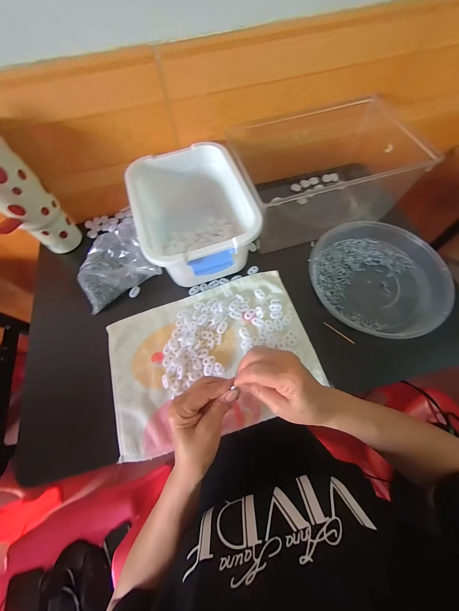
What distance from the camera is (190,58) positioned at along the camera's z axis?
1.144ft

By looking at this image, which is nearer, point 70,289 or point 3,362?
point 70,289

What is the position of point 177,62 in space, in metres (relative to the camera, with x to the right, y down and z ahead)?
(-0.080, -0.371, 0.346)

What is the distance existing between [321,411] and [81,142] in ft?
2.440

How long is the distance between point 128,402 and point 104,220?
0.413 meters

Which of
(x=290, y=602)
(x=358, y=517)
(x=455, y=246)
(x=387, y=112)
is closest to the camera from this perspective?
(x=358, y=517)

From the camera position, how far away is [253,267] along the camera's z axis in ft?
1.487

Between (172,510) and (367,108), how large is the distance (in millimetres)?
752

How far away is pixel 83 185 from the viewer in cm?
57.7

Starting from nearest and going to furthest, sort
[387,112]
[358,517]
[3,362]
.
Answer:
[358,517] → [387,112] → [3,362]

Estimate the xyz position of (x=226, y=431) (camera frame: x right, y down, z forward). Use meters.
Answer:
(-0.005, 0.190, 0.341)

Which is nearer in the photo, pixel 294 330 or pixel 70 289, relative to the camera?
pixel 294 330

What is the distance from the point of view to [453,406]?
1.921ft

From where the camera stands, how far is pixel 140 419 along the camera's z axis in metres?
0.350

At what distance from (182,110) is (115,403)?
512 millimetres

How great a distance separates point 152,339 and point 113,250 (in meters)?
0.181

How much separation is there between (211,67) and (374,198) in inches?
15.57

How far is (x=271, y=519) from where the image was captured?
0.250 m

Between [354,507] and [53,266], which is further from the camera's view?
[53,266]

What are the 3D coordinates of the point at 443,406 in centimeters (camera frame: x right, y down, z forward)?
(56.1, 26.5, 59.6)

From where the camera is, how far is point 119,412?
0.358m

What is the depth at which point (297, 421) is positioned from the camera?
25.6 cm

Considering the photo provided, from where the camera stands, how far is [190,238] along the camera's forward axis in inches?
18.82
